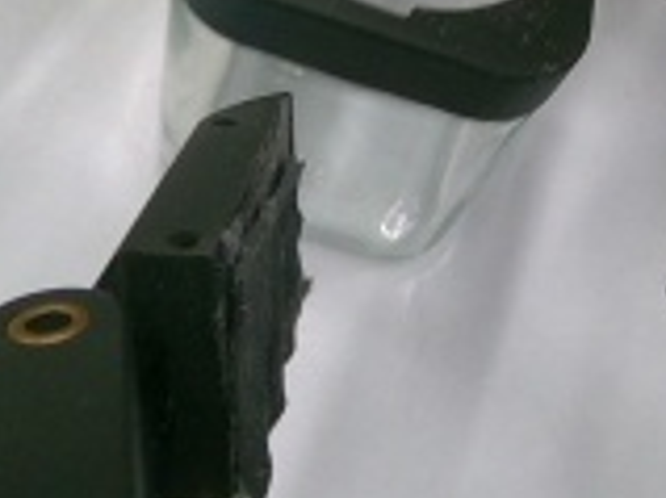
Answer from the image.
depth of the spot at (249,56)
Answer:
15.6 cm
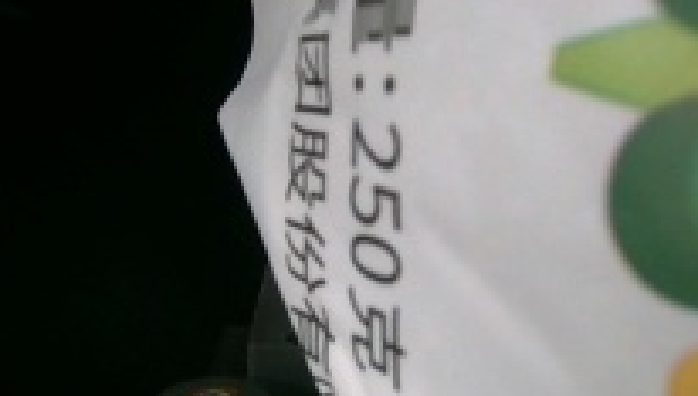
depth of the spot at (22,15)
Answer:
88.4 cm
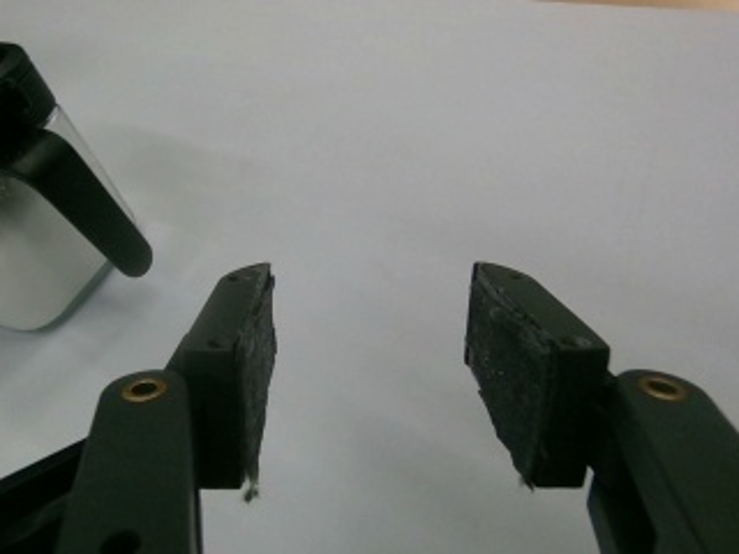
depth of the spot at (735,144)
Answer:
21.3 cm
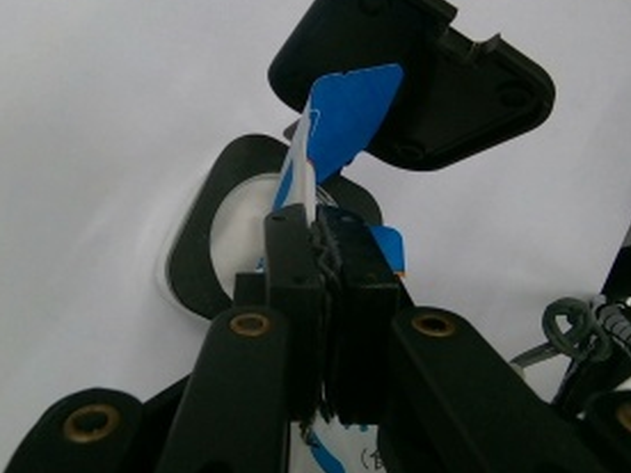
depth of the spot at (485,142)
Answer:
16.6 cm
